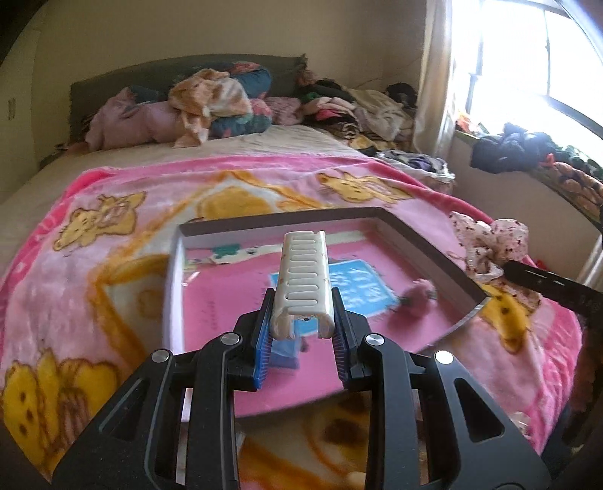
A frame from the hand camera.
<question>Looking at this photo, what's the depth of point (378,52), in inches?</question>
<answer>69.5 inches</answer>
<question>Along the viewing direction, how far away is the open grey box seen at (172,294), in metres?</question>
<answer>0.174 metres</answer>
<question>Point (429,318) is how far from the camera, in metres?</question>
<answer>0.211 metres</answer>
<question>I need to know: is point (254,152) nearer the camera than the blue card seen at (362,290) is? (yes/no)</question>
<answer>no</answer>
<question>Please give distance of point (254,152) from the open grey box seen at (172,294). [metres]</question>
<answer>0.689 metres</answer>
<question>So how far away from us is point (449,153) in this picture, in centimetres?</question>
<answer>151.6 centimetres</answer>
